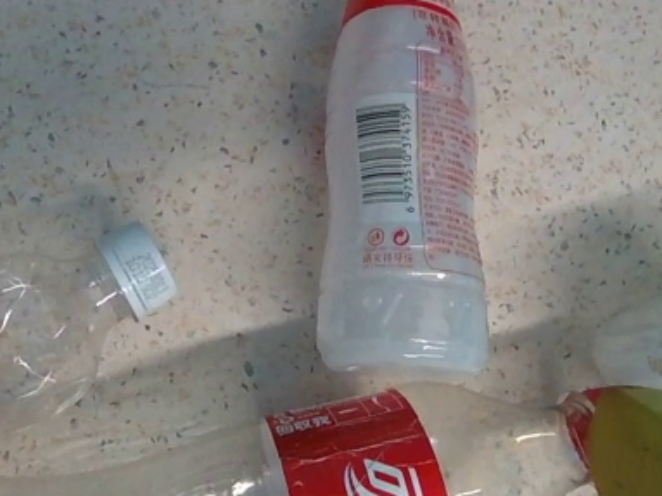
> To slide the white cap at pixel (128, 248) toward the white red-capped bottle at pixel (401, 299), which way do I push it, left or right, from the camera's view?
right
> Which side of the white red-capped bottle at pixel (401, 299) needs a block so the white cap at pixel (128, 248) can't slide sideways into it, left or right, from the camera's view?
left
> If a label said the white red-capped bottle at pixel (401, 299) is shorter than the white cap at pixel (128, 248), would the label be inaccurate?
yes
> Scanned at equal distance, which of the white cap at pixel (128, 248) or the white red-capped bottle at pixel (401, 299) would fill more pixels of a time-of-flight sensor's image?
the white red-capped bottle
